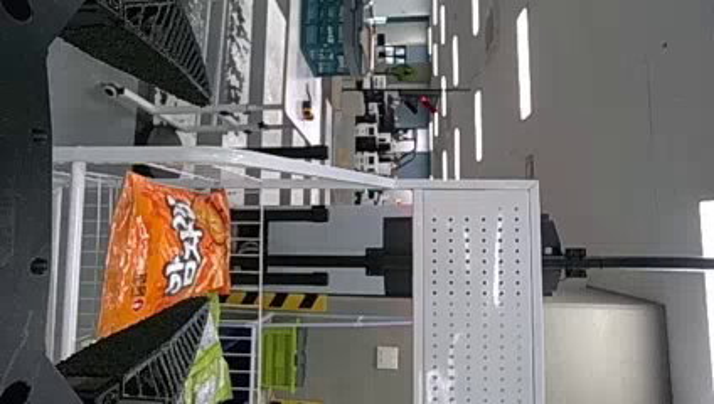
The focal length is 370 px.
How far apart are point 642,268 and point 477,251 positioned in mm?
1192

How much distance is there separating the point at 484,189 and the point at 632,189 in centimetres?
224.8

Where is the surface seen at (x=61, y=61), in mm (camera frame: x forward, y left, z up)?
(1385, 1134, 534)

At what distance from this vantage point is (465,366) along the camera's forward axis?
55.1cm

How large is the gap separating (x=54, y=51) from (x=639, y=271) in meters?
3.129

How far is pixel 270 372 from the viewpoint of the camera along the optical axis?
76.46 inches

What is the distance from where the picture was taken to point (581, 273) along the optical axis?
1.375m

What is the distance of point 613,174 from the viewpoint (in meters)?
2.422

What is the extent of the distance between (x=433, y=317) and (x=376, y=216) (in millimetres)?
1749

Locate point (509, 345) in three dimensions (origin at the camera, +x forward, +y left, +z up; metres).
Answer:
(0.547, -0.230, -0.220)

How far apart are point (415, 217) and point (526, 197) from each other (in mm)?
173

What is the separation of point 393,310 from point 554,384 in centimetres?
99.1

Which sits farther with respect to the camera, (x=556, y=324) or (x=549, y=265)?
(x=556, y=324)

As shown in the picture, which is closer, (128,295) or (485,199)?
(128,295)

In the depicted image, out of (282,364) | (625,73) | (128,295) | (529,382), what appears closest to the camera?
(128,295)

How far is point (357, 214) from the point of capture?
2325 mm

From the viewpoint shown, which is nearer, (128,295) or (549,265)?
(128,295)

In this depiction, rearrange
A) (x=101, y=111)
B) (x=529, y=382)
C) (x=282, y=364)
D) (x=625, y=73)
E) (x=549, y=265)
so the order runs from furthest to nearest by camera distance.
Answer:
1. (x=625, y=73)
2. (x=282, y=364)
3. (x=101, y=111)
4. (x=549, y=265)
5. (x=529, y=382)

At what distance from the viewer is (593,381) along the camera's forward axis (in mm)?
2026

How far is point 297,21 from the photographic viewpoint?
1658 mm

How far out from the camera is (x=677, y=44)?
6.296ft

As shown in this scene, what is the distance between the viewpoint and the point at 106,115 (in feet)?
5.215

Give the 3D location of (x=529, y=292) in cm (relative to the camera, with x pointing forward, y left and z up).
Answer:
(54.9, -26.1, -13.9)
